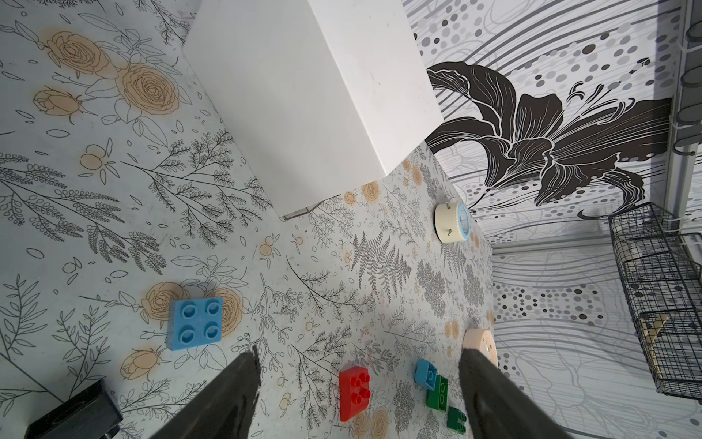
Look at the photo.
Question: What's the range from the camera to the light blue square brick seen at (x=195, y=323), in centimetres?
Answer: ~18.4 cm

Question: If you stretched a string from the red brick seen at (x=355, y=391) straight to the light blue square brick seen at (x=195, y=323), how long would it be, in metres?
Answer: ~0.194 m

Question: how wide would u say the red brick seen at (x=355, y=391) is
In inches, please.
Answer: ~1.4 in

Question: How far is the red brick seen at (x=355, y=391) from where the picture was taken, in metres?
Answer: ~0.287 m

